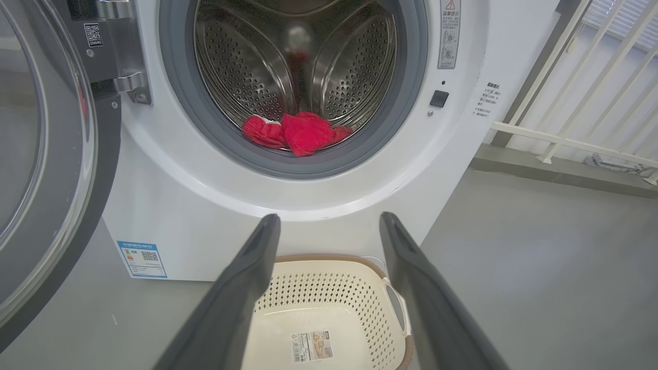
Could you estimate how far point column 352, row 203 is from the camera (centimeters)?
Roughly 44.0 cm.

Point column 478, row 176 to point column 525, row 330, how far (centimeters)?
Roughly 77.4 cm.

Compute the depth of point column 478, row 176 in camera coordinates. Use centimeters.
Roughly 119.9 cm.

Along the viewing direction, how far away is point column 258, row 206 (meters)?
Roughly 0.428 m.

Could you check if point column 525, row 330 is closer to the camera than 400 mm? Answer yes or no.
No.

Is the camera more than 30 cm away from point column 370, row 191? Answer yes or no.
Yes.

